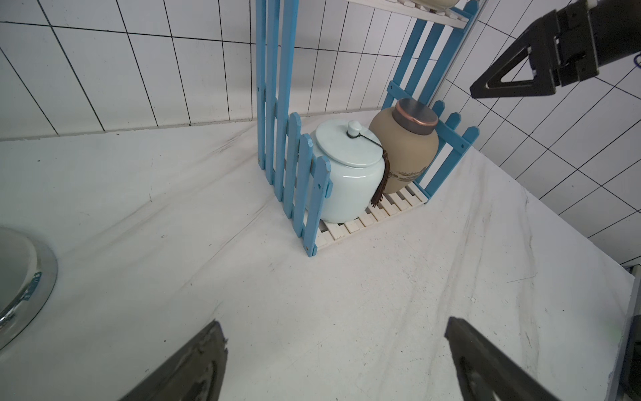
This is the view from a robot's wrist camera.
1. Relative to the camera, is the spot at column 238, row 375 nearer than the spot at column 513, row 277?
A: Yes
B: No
A: Yes
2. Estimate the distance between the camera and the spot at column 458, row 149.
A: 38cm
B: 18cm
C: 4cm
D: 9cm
A: 38cm
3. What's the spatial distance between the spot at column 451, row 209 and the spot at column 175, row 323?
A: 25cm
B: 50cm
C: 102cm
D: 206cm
B: 50cm
